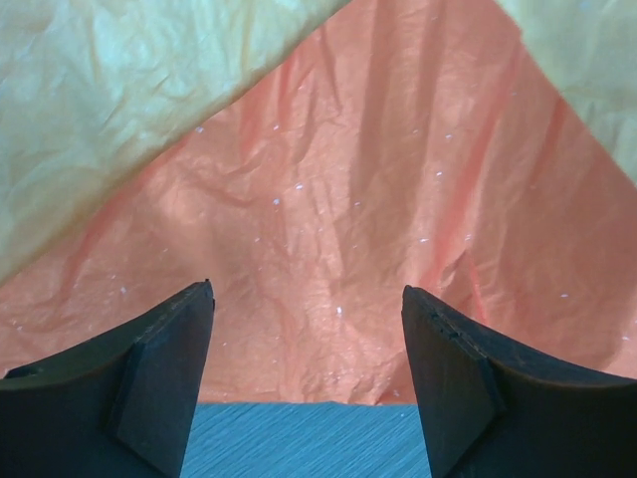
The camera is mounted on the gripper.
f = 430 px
Question: I want to know how far the surface at (487,175) is from the camera. Report lengths in mm. Leave out the unit.
Answer: 272

Question: i need the depth for the surface at (38,49)
Report lengths in mm. Leave out the unit.
Answer: 171

Question: Range to the surface at (498,445)? Report lengths in mm. Leave out the unit.
Answer: 74

Question: which is deeper the surface at (152,49) or the surface at (486,159)
Answer: surface at (486,159)

Question: Check: the surface at (621,58) nearer than 570 mm to camera?
Answer: Yes

Question: Please determine how far apart the surface at (38,49) and the surface at (223,183) are. Report lengths in mm. Leave out the unit.
Answer: 91

Question: What's the as-the-crow-flies distance from the surface at (498,445) to the surface at (486,159)? Report lengths in mm. Leave out the unit.
Answer: 227

